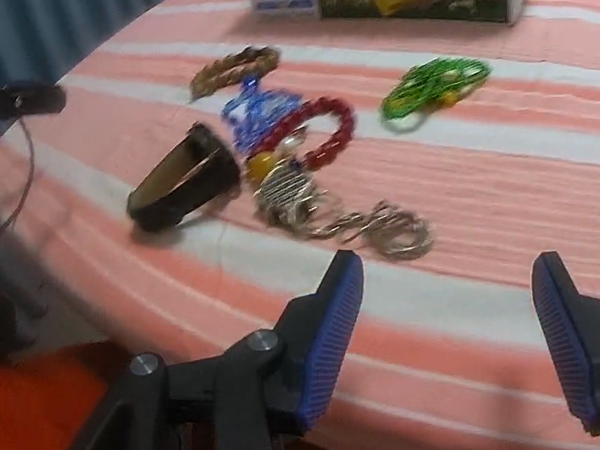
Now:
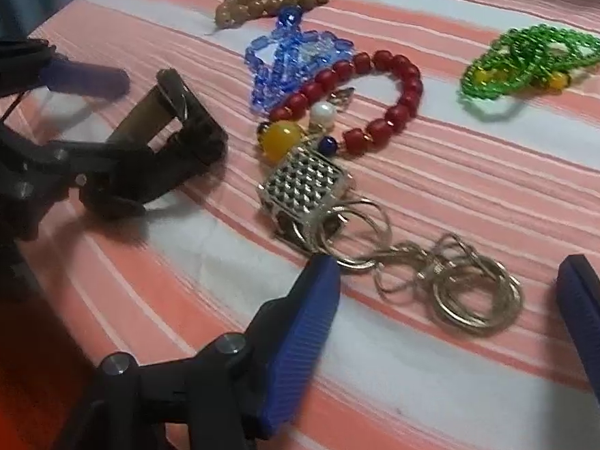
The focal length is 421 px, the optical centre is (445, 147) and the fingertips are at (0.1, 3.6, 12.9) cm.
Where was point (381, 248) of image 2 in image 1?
[339, 219]
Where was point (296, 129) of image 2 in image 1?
[271, 158]
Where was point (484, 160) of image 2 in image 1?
[401, 157]
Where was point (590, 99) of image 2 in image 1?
[475, 105]
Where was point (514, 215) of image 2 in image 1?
[424, 187]
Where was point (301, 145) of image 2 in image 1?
[276, 167]
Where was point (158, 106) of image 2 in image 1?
[185, 154]
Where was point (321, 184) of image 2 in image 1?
[294, 186]
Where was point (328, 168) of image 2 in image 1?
[297, 176]
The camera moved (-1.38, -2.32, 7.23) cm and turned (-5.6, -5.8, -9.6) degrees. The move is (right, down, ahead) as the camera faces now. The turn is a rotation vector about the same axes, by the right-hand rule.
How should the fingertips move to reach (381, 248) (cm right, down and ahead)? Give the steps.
In image 1: (339, 219)
Lens distortion: small
With the camera's turn undone = (339, 219) rotated by (5.6, 5.8, 9.6) degrees = (377, 162)
Disparity in y = 162 - 248 = -86 px
Pixels from centre = 162 - 147 = 15 px
Depth = (focal length × move down - pixels from centre × move ahead) / disparity = (421 × (-2.32) - 15 × 7.23) / (-86) = (-976.72 - 108.45) / (-86) = -1085.17 / (-86) = 12.6 cm
Right of the camera = (x - centre x) × depth / focal length = (381 - 445) × 12.6 / 421 = -1.9 cm
Down from the camera = (y - centre y) × depth / focal length = (248 - 147) × 12.6 / 421 = 3.0 cm
Offset = (right, down, depth) - fingertips = (-1.9, 3.0, 12.6) - (0.1, 3.6, 12.9) = (-2.0, -0.6, -0.3) cm
Between the fingers? maybe
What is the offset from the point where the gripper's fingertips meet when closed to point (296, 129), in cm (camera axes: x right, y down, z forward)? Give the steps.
In image 1: (271, 158)
Lens distortion: small
With the camera's turn undone = (271, 158) rotated by (5.6, 5.8, 9.6) degrees = (322, 92)
Disparity in y = 92 - 129 = -37 px
Pixels from centre = 92 - 147 = -55 px
Depth = (focal length × move down - pixels from centre × move ahead) / disparity = (421 × (-2.32) - (-55) × 7.23) / (-37) = (-976.72 - (-397.65)) / (-37) = -579.07 / (-37) = 15.7 cm
Right of the camera ≈ -5.8 cm
Down from the camera ≈ -0.7 cm
Offset = (right, down, depth) - fingertips = (-5.8, -0.7, 15.7) - (0.1, 3.6, 12.9) = (-5.9, -4.3, 2.8) cm
Between the fingers? no
